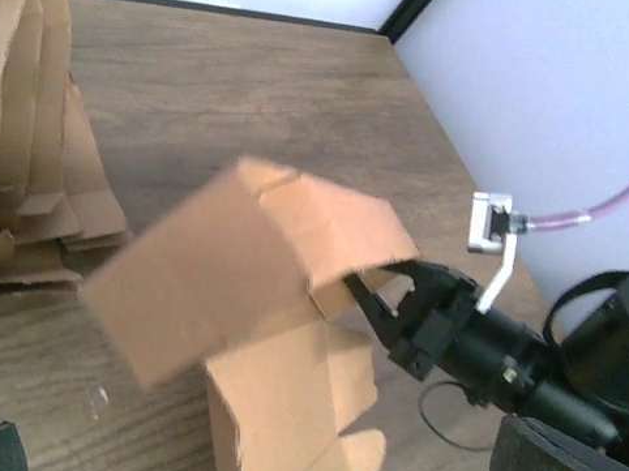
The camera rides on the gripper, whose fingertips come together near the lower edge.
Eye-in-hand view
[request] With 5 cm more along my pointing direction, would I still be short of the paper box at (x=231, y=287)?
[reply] yes
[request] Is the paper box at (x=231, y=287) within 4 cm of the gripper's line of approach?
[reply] yes
